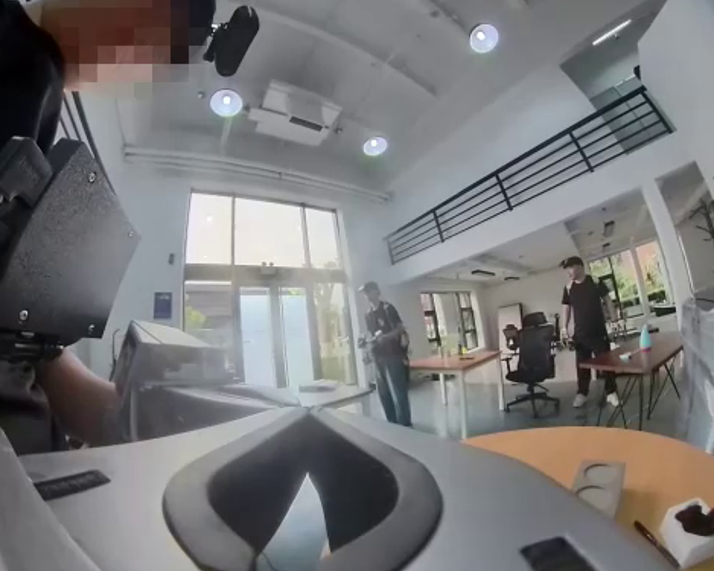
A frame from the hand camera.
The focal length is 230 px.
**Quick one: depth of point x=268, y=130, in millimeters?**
Approx. 4408 mm.

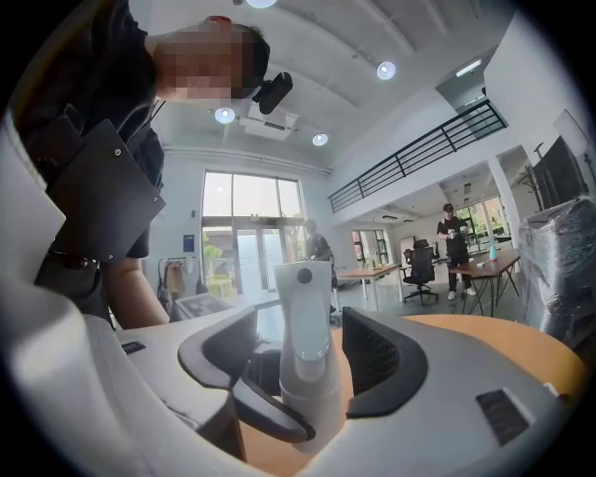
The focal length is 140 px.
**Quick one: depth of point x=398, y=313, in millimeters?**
Approx. 2228 mm.

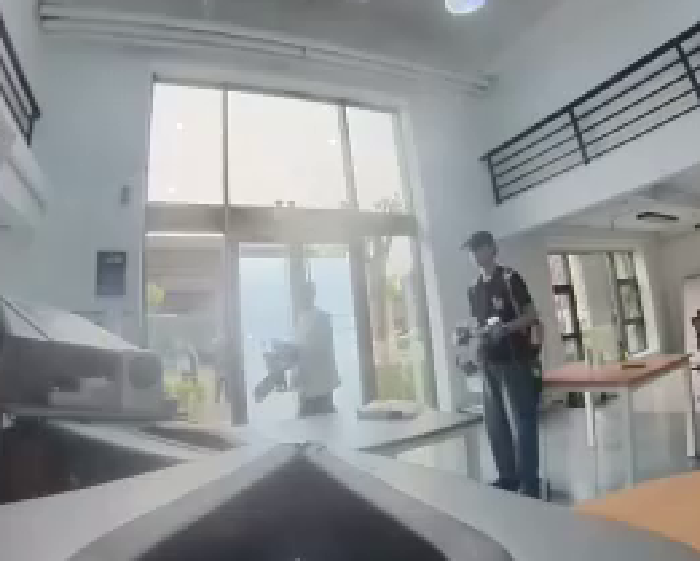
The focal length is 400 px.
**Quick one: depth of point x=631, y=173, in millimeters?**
Approx. 4749 mm.

